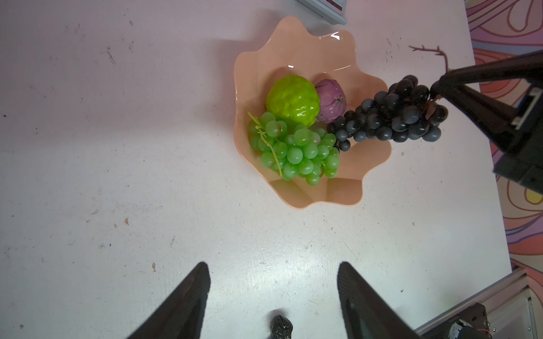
Q: Hey, is the wide peach-pink scalloped fruit bowl at (319, 58) at most 0.14 m away from the gripper's fingertips if you measure in a straight line? True or false?
A: false
Q: For avoiding the bumpy lime-green ball at (293, 100), which lateral direction is correct for the gripper?
A: left
Q: As seen in this image, should the gripper go up or down to move toward the bumpy lime-green ball at (293, 100)?
A: up
